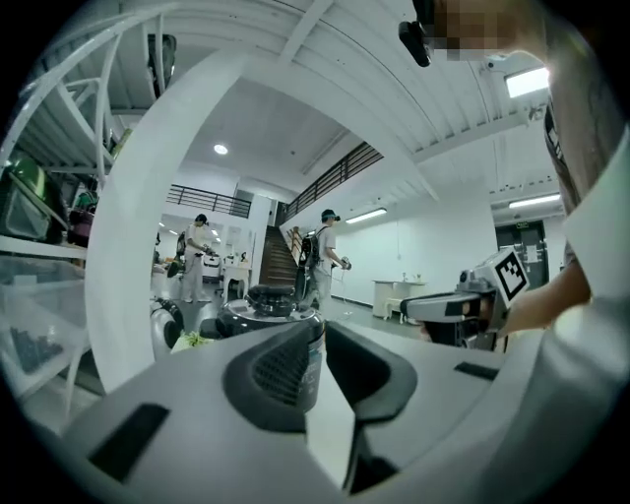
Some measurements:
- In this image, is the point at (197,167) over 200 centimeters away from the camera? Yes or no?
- Yes.
